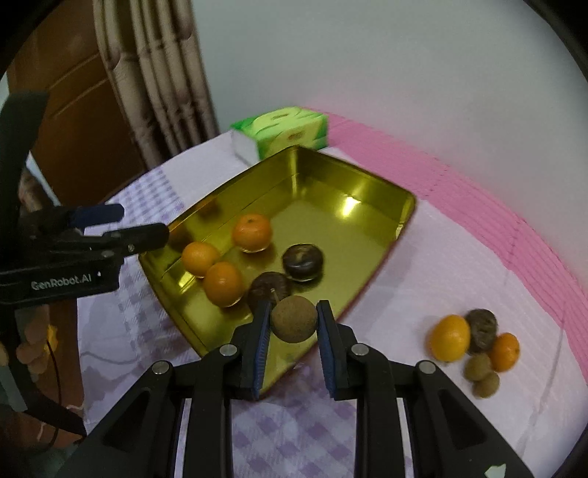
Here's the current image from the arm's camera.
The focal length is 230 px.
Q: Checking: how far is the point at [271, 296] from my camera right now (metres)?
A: Roughly 0.172 m.
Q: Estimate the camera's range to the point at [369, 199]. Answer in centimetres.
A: Roughly 25.6 cm.
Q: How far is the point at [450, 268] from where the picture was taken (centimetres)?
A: Roughly 20.5 cm.
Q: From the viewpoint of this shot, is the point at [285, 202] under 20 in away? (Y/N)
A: Y.
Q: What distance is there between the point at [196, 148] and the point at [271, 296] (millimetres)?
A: Roughly 394 mm.
